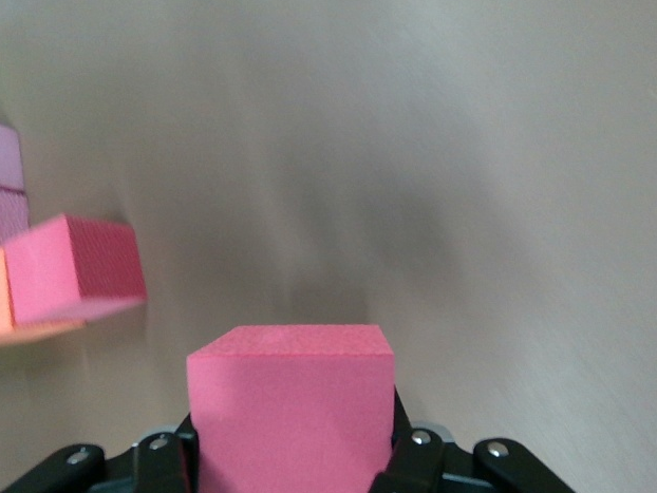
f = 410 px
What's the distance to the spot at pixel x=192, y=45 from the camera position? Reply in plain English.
Its depth is about 0.324 meters.
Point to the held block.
x=291, y=410
